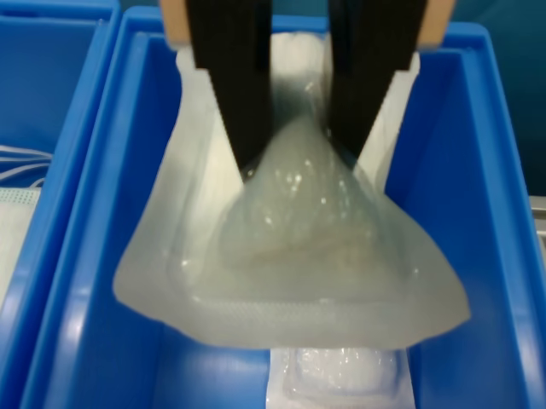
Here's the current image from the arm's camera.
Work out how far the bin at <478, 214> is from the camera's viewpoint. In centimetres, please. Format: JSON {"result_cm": 18.5}
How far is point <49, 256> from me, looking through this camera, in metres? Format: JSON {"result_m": 0.158}
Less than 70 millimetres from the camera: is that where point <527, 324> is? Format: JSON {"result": false}
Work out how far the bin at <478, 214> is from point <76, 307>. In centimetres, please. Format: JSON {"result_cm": 13.5}
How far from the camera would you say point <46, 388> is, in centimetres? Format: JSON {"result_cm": 14.2}
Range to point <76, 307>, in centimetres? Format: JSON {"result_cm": 15.4}
